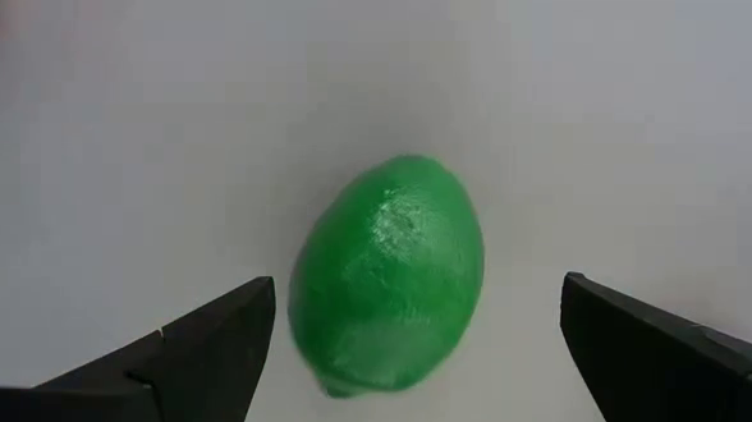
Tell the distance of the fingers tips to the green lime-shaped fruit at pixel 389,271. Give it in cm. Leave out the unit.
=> 2.8
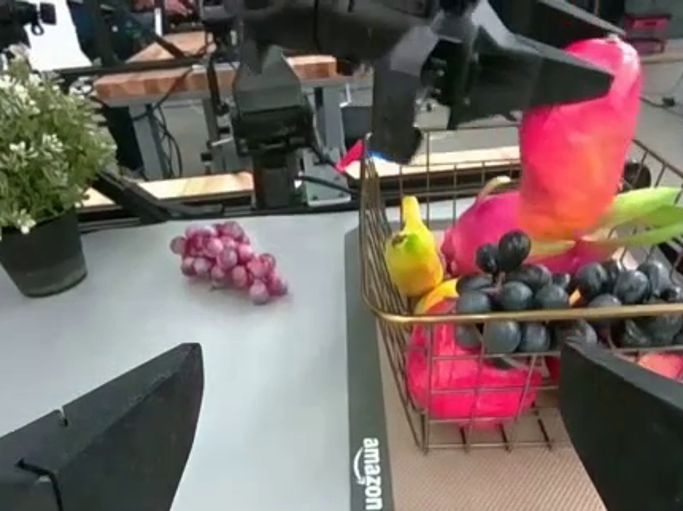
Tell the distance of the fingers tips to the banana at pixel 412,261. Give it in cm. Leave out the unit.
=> 24.9
